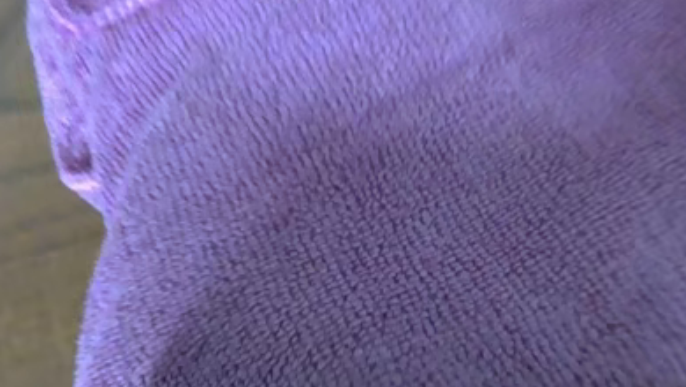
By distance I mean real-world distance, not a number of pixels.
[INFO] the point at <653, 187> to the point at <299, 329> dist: 68 millimeters
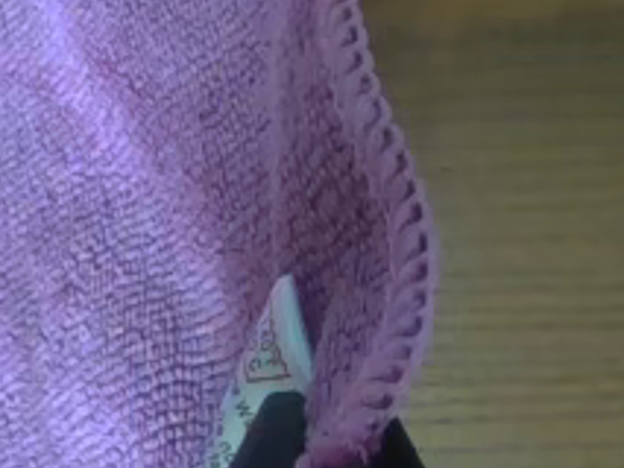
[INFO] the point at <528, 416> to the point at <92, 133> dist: 103 millimeters
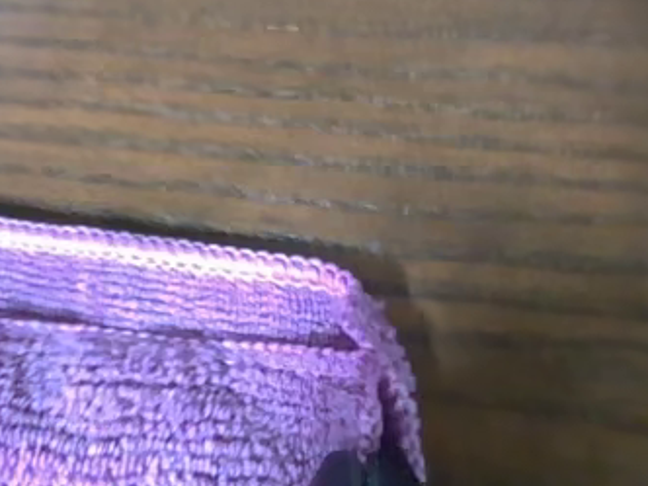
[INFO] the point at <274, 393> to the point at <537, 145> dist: 60 millimeters
